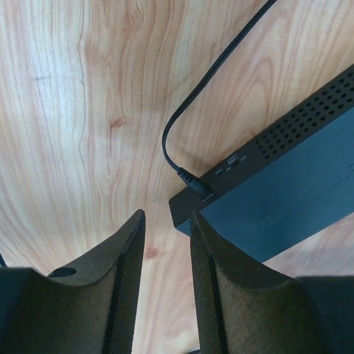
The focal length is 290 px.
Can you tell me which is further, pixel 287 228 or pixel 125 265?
pixel 287 228

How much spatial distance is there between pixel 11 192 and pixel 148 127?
0.308 ft

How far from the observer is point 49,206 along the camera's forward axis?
187mm

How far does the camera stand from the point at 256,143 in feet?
0.586

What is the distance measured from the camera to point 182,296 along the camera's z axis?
31.2cm

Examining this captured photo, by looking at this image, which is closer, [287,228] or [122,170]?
[122,170]

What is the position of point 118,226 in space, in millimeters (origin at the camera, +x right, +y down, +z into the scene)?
(-44, 37, 213)

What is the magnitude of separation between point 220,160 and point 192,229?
0.070 meters

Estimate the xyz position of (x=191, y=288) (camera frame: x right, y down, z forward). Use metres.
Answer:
(0.015, 0.117, 0.302)

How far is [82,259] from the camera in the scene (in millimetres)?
86

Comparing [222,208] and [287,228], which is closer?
[222,208]

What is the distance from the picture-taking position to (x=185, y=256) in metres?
0.259

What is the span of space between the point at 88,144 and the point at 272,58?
0.109 meters

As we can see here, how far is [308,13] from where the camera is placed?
13.7 cm

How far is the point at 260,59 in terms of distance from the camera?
0.148m

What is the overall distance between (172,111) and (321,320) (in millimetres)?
139

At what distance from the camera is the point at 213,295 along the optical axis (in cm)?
7.4

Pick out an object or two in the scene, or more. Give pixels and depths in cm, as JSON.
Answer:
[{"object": "plug", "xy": [192, 182], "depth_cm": 17.4}]
